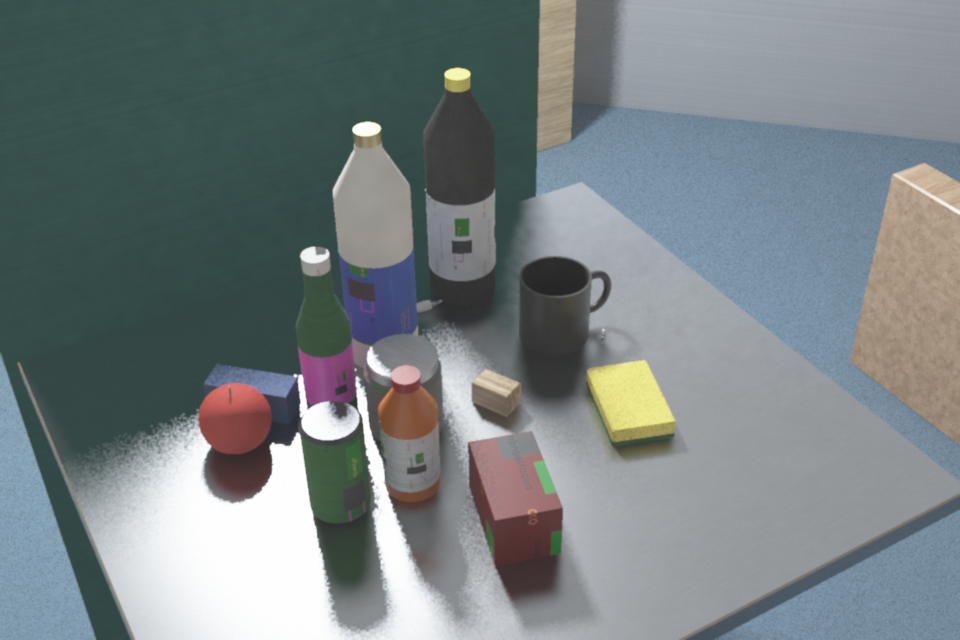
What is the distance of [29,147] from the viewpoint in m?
1.491

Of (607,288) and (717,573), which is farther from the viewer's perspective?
(607,288)

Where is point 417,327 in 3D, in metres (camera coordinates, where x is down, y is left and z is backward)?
(0.009, 0.078, -1.467)

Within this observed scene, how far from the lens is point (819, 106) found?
3716 millimetres

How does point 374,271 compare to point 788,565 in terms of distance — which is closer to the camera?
point 788,565

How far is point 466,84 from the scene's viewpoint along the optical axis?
4.599 ft

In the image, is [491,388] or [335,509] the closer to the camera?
[335,509]

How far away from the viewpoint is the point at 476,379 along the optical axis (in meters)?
1.391

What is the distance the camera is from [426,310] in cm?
154.9

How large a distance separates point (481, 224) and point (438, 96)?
0.355 m

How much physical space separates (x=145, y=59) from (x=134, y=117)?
0.262 feet

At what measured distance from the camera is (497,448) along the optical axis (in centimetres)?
124.7

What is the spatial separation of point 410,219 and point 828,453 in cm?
54.3

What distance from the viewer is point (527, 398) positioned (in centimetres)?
141.1

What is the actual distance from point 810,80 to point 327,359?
2.773 m

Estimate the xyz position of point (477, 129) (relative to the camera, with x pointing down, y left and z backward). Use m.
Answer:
(-0.229, 0.003, -1.421)

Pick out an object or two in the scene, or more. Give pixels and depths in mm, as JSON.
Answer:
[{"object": "box", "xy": [515, 498], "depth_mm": 1189}, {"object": "bottle", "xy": [324, 336], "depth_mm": 1280}]

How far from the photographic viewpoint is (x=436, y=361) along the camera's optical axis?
4.286 ft
